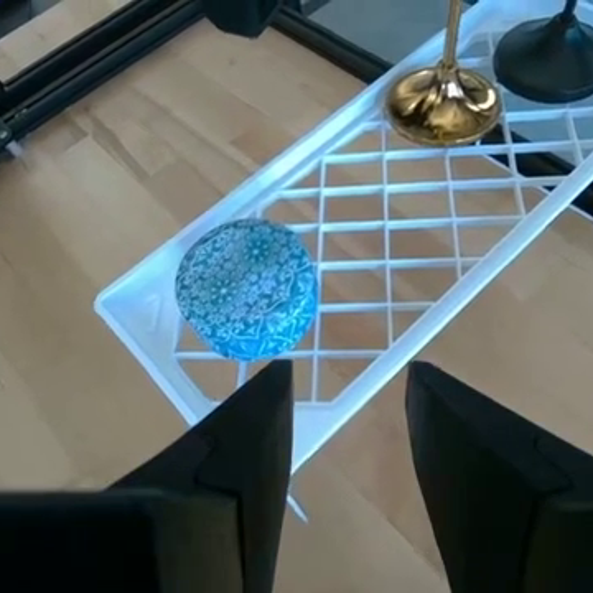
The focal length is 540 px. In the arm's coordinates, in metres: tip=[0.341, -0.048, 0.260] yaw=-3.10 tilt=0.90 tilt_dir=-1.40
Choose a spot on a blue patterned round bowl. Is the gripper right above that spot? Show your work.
Blue patterned round bowl: pixel (247, 287)
Where the gripper would land: (393, 534)
Offset right in the image ≈ -0.051 m
Offset up in the image ≈ 0.079 m
Image right, in the arm's axes = (cos(yaw), sin(yaw)) = (cos(-3.10), sin(-3.10)) = (-0.999, -0.042)
Image up, in the arm's axes = (-sin(yaw), cos(yaw)) = (0.042, -0.999)
Move = offset right × image right + offset up × image up = -0.051 × (-0.999, -0.042) + 0.079 × (0.042, -0.999) = (0.054, -0.077) m
Goal = tip + move = (0.341, -0.048) + (0.054, -0.077) = (0.395, -0.125) m
Length of the move = √(0.054² + (-0.077)²) = 0.094 m
Lined up (within 0.02 m)? 0.094 ≥ 0.02, so no
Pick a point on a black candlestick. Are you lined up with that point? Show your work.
Black candlestick: pixel (555, 55)
Where the gripper would land: (393, 534)
Offset right in the image ≈ 0.116 m
Offset up in the image ≈ 0.233 m
Image right, in the arm's axes = (cos(yaw), sin(yaw)) = (cos(-3.10), sin(-3.10)) = (-0.999, -0.042)
Image up, in the arm's axes = (-sin(yaw), cos(yaw)) = (0.042, -0.999)
Move = offset right × image right + offset up × image up = 0.116 × (-0.999, -0.042) + 0.233 × (0.042, -0.999) = (-0.106, -0.238) m
Goal = tip + move = (0.341, -0.048) + (-0.106, -0.238) = (0.235, -0.286) m
Length of the move = √((-0.106)² + (-0.238)²) = 0.261 m
Lined up (within 0.02 m)? 0.261 ≥ 0.02, so no
